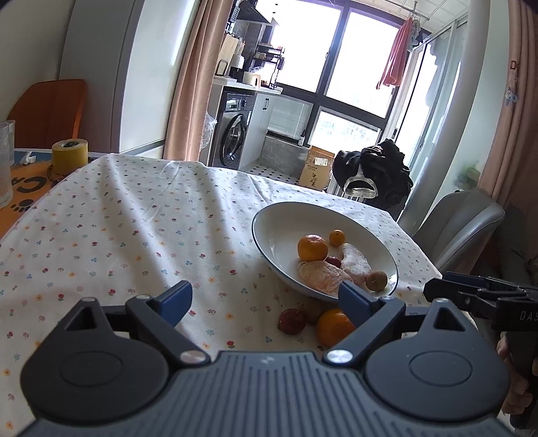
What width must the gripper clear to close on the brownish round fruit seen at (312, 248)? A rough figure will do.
4 centimetres
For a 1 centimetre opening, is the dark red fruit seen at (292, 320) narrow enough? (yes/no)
no
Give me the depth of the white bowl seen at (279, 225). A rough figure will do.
35 centimetres
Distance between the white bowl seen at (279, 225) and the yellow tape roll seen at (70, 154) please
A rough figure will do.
40 centimetres
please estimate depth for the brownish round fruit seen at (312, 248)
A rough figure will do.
30 centimetres
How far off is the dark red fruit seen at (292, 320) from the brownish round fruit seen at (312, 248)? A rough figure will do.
11 centimetres
